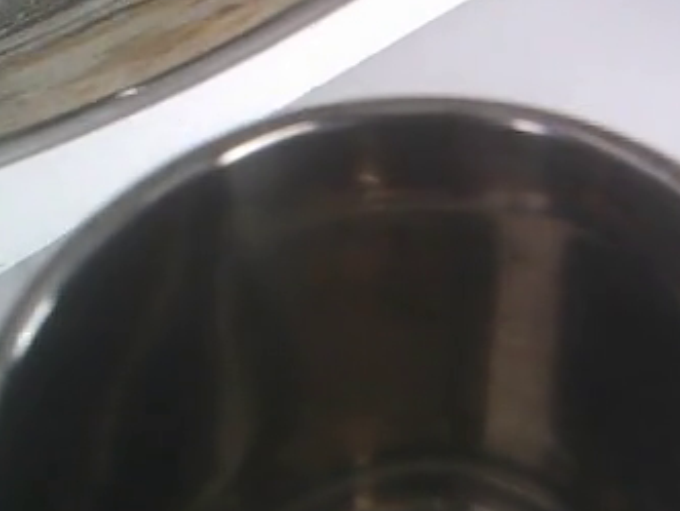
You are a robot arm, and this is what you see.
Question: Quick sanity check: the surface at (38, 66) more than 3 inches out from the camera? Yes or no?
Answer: Yes.

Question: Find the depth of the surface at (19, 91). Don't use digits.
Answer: Seven inches.

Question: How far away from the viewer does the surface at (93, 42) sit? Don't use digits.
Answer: Eight inches.

